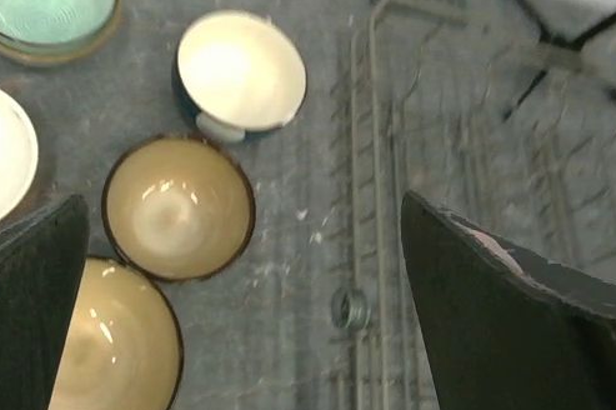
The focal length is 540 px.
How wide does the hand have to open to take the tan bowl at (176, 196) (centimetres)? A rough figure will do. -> 11 centimetres
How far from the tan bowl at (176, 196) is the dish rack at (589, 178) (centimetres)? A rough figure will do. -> 48 centimetres
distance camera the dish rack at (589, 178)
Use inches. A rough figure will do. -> 24 inches
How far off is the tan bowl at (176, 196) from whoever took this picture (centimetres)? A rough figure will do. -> 43 centimetres
